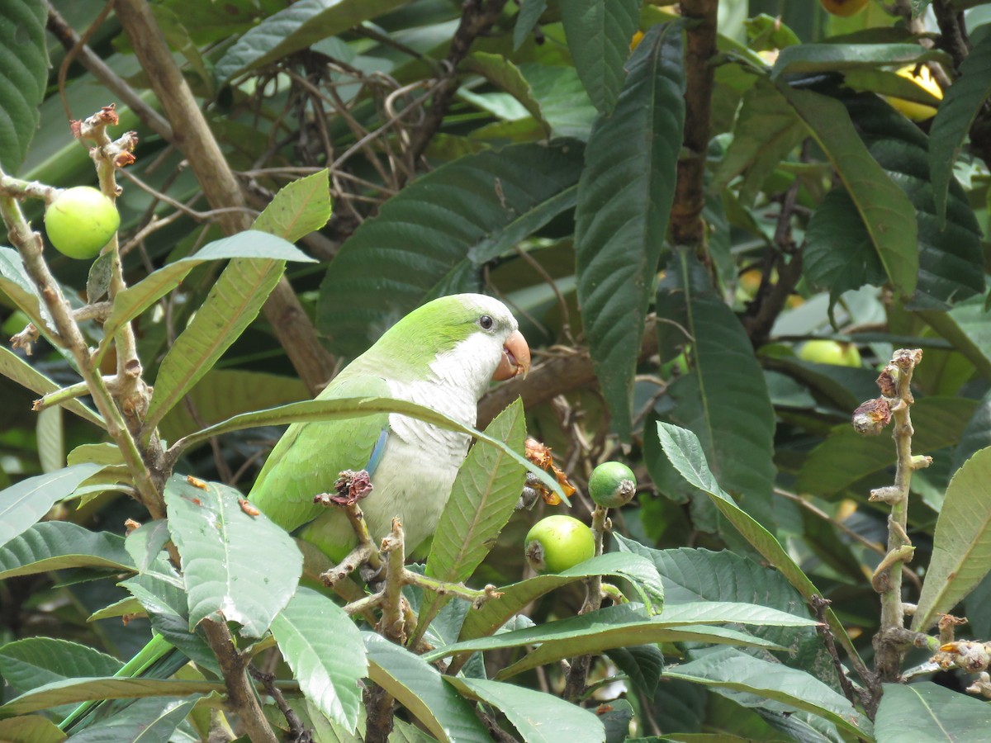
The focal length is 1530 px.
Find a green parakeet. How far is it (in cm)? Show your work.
Pixel: (386, 441)
Opposite edges: (76, 726), (509, 310)
Size in pixels = √((509 - 76)² + (726 - 310)²) = 600 px
Actual size ≈ 24.7 cm
Distance from the camera = focal length × actual size / size in pixels = 1530 × 24.7 / 600 = 63.0 cm
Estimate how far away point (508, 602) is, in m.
0.512
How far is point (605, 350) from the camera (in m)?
0.686
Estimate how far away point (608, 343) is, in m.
0.686
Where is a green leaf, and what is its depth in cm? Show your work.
Pixel: (628, 211)
Opposite edges: (616, 431), (655, 26)
Size in pixels = √((655 - 616)² + (431 - 26)²) = 407 px
Actual size ≈ 18.5 cm
Distance from the camera = focal length × actual size / size in pixels = 1530 × 18.5 / 407 = 69.5 cm
